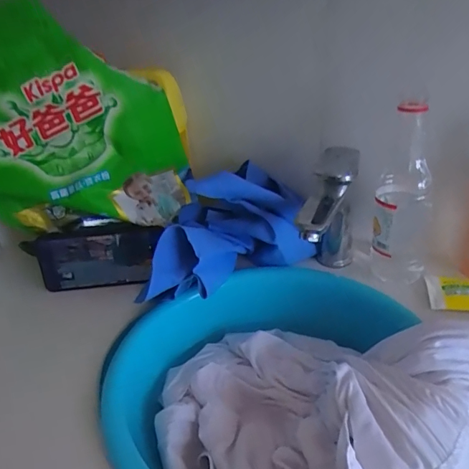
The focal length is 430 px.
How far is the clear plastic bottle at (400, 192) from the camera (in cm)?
51.0
